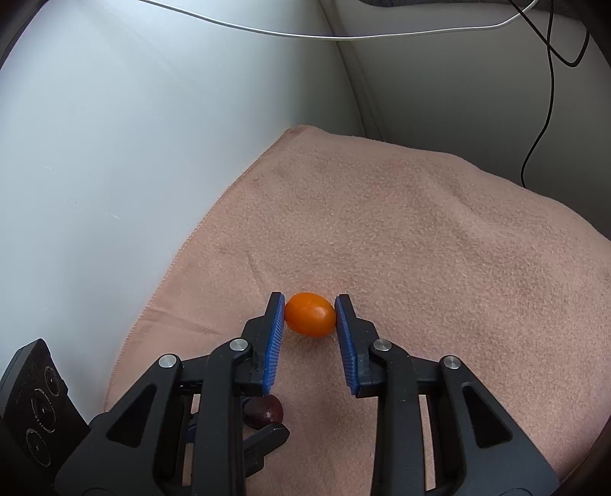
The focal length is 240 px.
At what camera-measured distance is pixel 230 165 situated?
0.692ft

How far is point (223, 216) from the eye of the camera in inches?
8.17

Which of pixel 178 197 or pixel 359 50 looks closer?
pixel 178 197

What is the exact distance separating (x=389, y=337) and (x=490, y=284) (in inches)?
2.61

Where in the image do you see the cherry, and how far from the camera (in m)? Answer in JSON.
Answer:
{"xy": [265, 410], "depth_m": 0.102}

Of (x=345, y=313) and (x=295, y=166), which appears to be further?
(x=295, y=166)

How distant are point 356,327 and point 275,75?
0.795 feet

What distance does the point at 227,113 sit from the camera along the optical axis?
7.26 inches

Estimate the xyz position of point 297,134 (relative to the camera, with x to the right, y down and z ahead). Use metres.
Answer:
(-0.010, -0.113, 0.232)

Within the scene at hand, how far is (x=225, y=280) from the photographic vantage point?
175mm

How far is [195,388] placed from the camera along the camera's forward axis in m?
0.062

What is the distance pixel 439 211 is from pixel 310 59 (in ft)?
0.766

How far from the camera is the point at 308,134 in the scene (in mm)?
226

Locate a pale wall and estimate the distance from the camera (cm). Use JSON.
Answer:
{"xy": [114, 152], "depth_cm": 12.1}

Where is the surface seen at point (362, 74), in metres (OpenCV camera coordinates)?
(0.079, -0.235, 0.264)

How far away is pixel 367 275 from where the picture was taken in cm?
13.6

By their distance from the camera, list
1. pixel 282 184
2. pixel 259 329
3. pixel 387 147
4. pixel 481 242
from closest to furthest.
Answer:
pixel 259 329 → pixel 481 242 → pixel 387 147 → pixel 282 184

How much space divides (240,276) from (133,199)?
0.358 ft

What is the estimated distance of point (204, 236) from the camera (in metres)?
0.202

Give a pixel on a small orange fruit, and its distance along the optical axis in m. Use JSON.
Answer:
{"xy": [310, 314], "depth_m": 0.117}
